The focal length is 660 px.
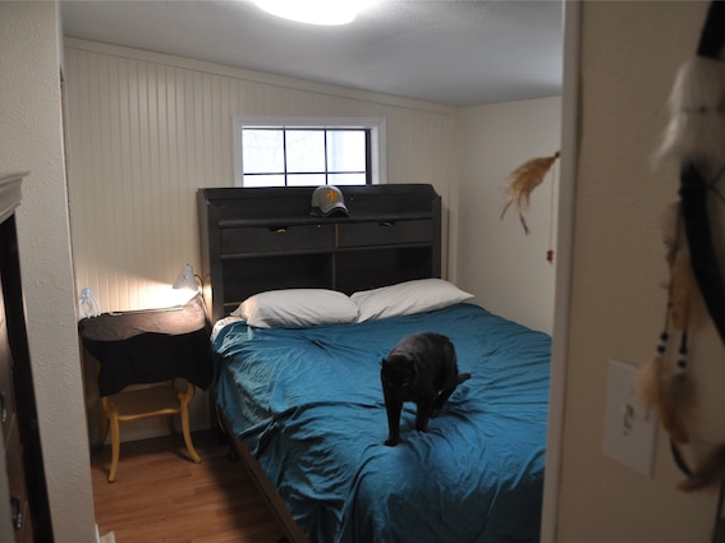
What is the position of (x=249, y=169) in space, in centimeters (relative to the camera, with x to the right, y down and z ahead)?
(-74, -67, 433)

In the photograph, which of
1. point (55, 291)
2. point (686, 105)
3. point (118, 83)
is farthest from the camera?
point (118, 83)

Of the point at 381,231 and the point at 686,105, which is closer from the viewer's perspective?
the point at 686,105

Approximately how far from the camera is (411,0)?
7.96ft

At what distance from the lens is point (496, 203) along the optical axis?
4402 mm

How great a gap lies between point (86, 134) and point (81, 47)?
0.48 metres

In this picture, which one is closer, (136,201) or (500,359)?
(500,359)

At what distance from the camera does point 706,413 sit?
2.52 ft

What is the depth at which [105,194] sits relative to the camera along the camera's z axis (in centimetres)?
392

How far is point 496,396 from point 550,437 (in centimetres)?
176

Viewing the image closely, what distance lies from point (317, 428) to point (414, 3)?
1.62 metres

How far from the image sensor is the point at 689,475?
778 mm

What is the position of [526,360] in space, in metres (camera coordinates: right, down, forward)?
(0.80, 0.44, 3.21)

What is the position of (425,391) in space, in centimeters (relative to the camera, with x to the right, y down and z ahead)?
(22, 43, 234)

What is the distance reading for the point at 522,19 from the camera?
2507 mm

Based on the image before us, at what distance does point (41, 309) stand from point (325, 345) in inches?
56.1

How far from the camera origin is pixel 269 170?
4383 millimetres

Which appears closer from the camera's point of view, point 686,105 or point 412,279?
point 686,105

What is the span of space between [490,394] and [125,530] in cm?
179

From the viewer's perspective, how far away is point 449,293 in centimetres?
421

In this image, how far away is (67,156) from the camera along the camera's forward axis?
137 inches

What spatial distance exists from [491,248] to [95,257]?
2.54 m

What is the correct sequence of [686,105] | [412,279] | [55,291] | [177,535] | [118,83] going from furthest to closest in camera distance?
[412,279] → [118,83] → [177,535] → [55,291] → [686,105]
